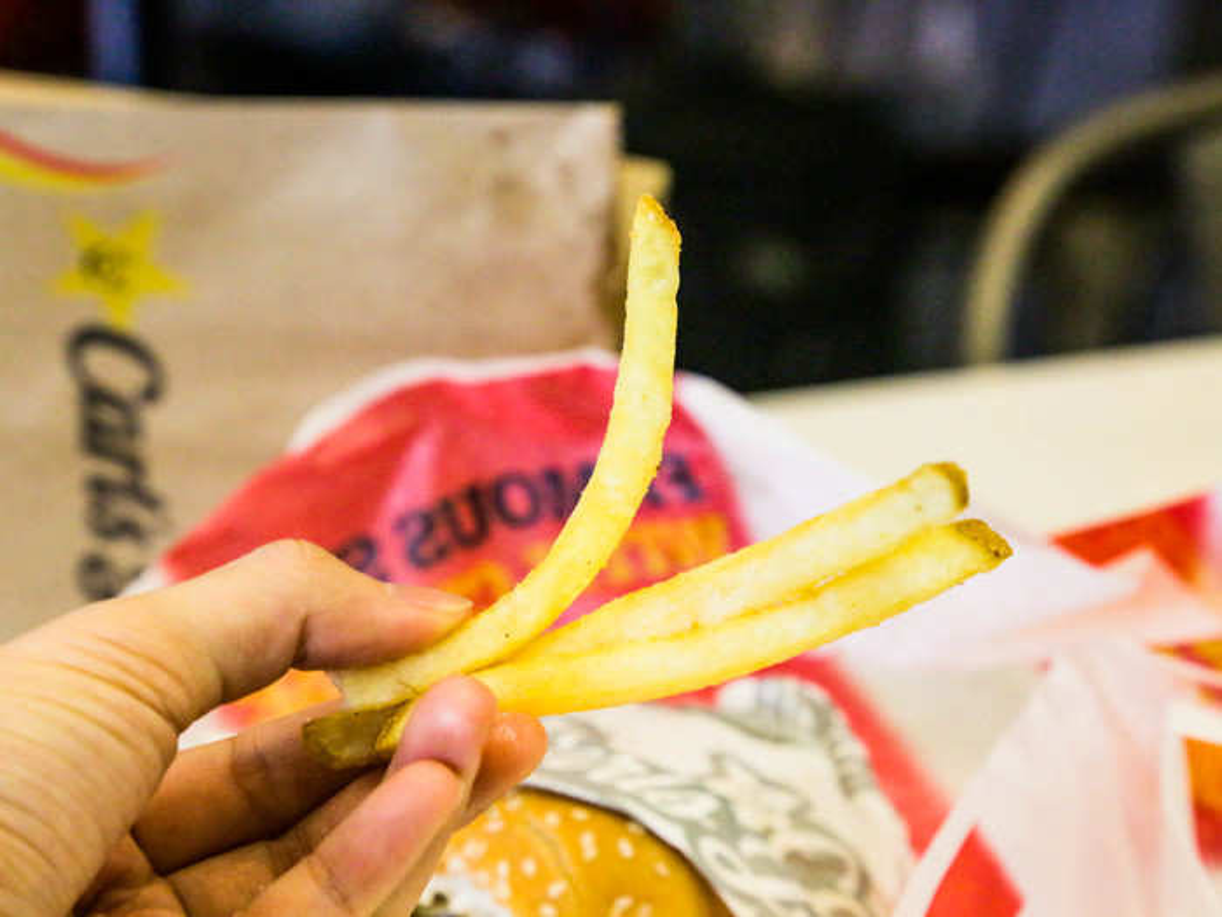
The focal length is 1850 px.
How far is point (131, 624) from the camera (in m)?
0.26
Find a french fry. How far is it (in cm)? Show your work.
Pixel: (692, 601)
Endpoints: (304, 732), (954, 465)
Size in pixels = √((954 − 304)² + (732 − 465)²) = 703 px
Real size ≈ 9.6 cm
Distance from the camera = focal length × real size ÷ size in pixels = 1850 × 9.6 ÷ 703 = 25.3 cm
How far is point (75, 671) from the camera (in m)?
0.25
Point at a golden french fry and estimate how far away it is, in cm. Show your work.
Pixel: (741, 634)
Endpoints: (374, 750), (1008, 551)
Size in pixels = √((1008 − 374)² + (750 − 551)²) = 664 px
Real size ≈ 8.9 cm
Distance from the camera = focal length × real size ÷ size in pixels = 1850 × 8.9 ÷ 664 = 24.8 cm
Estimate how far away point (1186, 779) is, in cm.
32.8
